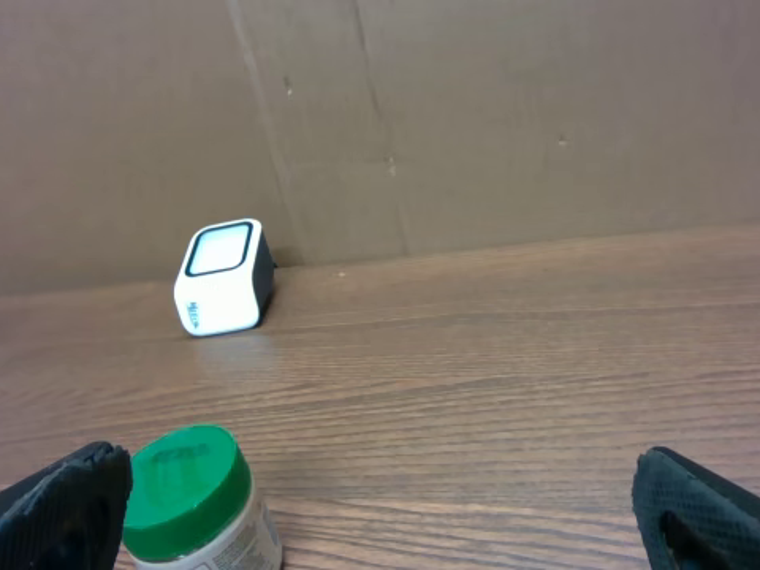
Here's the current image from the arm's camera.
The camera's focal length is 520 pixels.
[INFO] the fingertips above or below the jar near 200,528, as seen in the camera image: above
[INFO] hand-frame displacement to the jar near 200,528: left by 8.9 centimeters, down by 12.9 centimeters, forward by 9.5 centimeters
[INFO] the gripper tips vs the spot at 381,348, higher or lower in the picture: lower
